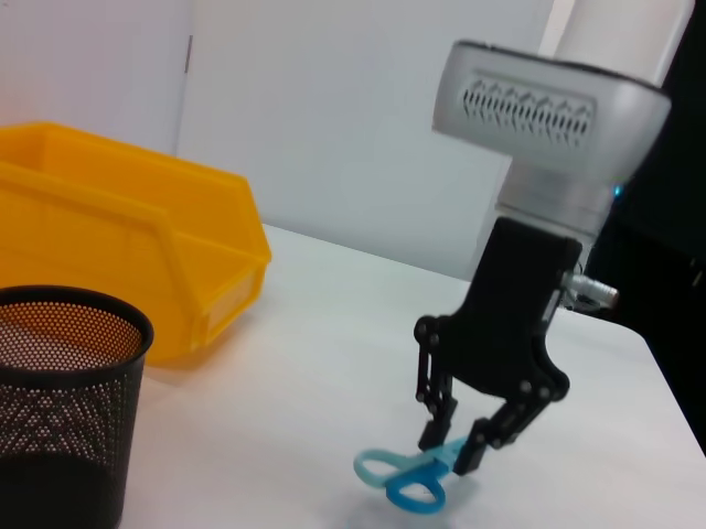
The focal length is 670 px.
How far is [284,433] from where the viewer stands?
433mm

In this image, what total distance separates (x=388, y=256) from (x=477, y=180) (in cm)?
15.0

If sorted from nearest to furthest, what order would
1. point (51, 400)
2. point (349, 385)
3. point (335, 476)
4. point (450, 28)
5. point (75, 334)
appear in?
point (51, 400)
point (75, 334)
point (335, 476)
point (349, 385)
point (450, 28)

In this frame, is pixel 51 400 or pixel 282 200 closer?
pixel 51 400

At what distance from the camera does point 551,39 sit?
2.599ft

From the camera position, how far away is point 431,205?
2.801 feet

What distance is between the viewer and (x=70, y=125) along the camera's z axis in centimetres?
62.4

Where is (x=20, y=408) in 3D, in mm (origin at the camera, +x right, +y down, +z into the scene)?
(-127, 55, 266)

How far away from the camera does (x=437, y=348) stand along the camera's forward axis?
1.140 feet

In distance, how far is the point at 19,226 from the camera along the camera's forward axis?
0.45 meters

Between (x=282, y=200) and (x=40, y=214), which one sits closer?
(x=40, y=214)

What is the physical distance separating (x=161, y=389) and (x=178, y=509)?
11.5cm

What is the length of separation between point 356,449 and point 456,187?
479 mm

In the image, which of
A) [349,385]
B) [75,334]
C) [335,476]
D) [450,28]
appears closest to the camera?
[75,334]

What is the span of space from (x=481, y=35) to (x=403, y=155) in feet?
0.54

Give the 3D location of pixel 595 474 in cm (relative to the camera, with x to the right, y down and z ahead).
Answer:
(17.4, 14.5, 47.2)

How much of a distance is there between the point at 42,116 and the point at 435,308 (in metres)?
0.41

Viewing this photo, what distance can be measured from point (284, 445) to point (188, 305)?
110mm

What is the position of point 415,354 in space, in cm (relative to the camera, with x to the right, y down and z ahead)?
(6.2, 7.7, 59.1)

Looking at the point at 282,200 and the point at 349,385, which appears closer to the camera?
the point at 349,385

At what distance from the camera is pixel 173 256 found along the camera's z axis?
1.417 ft

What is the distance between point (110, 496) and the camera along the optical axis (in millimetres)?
310

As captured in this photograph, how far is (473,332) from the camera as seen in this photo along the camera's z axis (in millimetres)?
335
